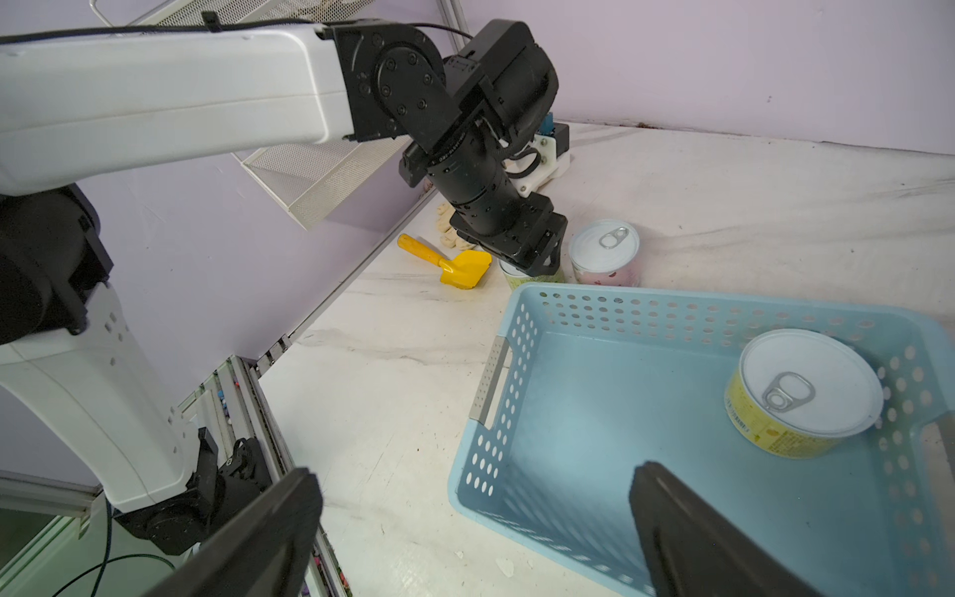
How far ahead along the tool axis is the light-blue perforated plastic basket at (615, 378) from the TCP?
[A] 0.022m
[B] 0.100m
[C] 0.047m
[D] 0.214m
D
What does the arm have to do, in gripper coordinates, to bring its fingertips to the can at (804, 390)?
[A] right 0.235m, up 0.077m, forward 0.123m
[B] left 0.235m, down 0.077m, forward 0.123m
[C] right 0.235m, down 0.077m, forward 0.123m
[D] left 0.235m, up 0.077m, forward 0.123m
C
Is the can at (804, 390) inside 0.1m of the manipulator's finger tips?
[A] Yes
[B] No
B
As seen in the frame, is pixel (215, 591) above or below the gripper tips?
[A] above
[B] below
B
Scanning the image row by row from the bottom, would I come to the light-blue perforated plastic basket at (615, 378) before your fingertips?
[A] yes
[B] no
B
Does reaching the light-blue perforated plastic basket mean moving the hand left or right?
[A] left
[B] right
B
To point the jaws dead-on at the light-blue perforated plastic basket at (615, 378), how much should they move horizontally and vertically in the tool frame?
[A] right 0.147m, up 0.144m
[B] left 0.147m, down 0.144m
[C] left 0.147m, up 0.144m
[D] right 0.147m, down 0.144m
D
